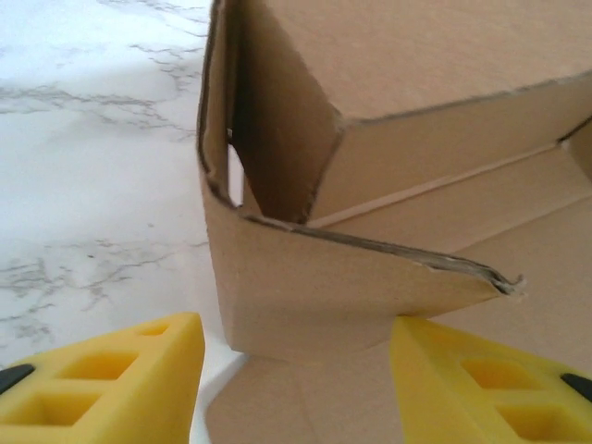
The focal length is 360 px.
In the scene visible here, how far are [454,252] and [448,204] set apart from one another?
0.032 metres

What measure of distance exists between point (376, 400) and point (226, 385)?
0.080 meters

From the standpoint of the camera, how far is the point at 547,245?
0.244 meters

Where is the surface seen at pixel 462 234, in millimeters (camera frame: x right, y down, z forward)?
(109, 9, 235)

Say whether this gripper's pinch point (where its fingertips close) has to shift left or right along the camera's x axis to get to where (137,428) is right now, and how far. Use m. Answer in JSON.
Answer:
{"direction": "left", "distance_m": 0.027}

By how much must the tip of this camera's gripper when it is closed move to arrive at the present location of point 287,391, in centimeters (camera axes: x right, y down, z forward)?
(-0.5, 5.9, 9.1)

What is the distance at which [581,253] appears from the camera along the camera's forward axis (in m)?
0.246

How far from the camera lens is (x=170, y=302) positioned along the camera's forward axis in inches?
7.78

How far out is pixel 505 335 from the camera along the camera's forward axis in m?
0.217

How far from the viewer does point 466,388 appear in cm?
6.1

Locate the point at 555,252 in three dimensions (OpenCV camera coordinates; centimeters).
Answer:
(17.7, 2.1, 24.4)

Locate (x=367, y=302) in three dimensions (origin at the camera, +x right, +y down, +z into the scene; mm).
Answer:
(18, 20, 88)

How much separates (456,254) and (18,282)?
255 mm

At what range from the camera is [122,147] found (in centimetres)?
22.9

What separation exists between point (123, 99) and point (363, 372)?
0.229 m

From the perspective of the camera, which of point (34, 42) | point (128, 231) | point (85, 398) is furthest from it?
point (34, 42)

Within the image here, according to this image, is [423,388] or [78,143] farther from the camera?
[78,143]

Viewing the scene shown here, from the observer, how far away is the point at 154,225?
0.699ft

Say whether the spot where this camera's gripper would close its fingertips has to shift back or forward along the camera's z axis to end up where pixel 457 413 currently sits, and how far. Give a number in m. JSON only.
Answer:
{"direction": "back", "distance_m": 0.037}

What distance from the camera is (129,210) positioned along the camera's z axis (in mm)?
214

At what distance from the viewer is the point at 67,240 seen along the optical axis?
0.202 meters

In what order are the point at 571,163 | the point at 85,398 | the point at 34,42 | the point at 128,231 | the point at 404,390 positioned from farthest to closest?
the point at 571,163
the point at 34,42
the point at 128,231
the point at 404,390
the point at 85,398

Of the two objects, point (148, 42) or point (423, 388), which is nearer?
point (423, 388)

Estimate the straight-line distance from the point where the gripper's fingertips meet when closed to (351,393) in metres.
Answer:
0.118

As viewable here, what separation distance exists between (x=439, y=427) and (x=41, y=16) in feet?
1.115
